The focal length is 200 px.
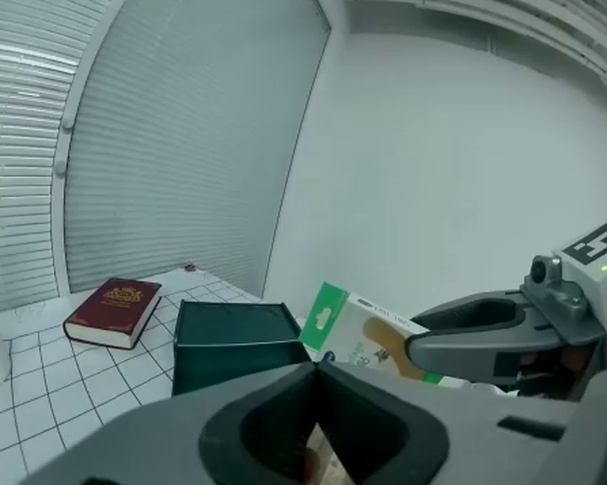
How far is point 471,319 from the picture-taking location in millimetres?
140

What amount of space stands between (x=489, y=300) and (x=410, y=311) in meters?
1.02

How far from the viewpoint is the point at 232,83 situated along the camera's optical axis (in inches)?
28.02

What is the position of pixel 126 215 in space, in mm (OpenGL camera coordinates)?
(-543, 95, -527)

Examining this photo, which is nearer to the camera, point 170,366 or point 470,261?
point 170,366

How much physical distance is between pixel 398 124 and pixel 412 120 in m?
0.08

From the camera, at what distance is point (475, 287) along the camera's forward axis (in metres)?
0.86

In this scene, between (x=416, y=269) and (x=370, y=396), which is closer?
(x=370, y=396)

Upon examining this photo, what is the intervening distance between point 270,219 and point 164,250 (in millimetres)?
681

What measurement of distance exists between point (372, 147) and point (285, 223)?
2.251 feet

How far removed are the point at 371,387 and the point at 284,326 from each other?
38.4 cm

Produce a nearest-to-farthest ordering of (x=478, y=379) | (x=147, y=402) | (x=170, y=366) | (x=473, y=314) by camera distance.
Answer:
(x=478, y=379) → (x=473, y=314) → (x=147, y=402) → (x=170, y=366)

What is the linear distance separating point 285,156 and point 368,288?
3.003ft

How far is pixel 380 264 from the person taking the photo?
1.07 m

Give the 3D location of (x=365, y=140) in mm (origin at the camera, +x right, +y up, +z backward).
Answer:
(344, 578, -1076)

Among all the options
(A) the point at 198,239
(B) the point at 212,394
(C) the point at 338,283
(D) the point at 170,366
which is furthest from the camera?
(C) the point at 338,283

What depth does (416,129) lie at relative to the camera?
95.6cm

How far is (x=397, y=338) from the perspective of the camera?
13.4 cm

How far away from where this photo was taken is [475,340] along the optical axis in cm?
9.6

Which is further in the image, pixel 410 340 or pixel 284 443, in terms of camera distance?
pixel 410 340

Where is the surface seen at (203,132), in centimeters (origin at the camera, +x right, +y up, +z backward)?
(-37.1, 41.3, -68.7)

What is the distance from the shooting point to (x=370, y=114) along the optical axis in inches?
41.62

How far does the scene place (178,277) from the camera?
2.154 ft
